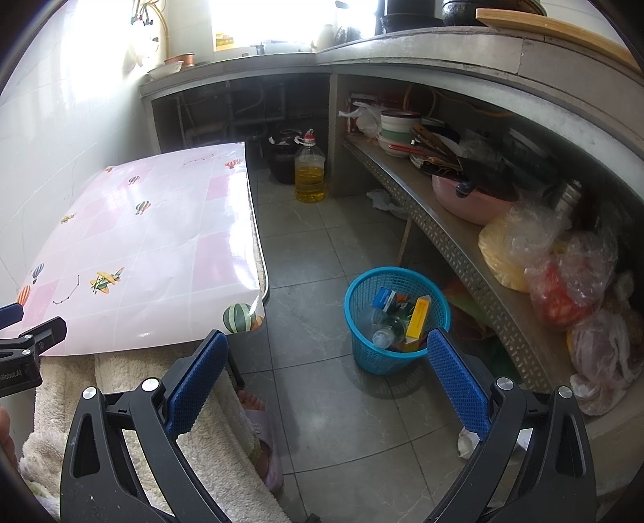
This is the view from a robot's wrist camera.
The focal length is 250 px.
Q: Planning a pinch grasp: is the oil bottle narrower than the 8 centimetres finger gap? Return a boolean.
A: False
Q: Estimate the distance from the camera to the oil bottle. Measure in centimetres. Round it.
A: 111 centimetres.
